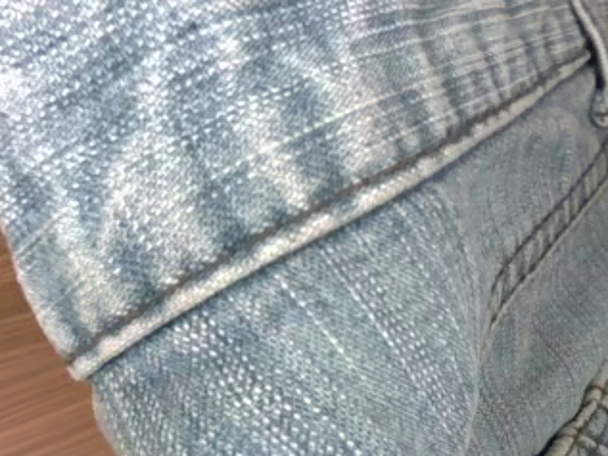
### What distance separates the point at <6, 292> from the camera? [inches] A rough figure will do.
10 inches.

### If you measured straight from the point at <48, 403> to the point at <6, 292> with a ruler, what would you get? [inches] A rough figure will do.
2 inches.

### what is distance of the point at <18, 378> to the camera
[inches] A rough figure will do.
10 inches.

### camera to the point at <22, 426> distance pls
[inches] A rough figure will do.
9 inches.

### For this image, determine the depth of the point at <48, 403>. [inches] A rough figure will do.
9 inches.

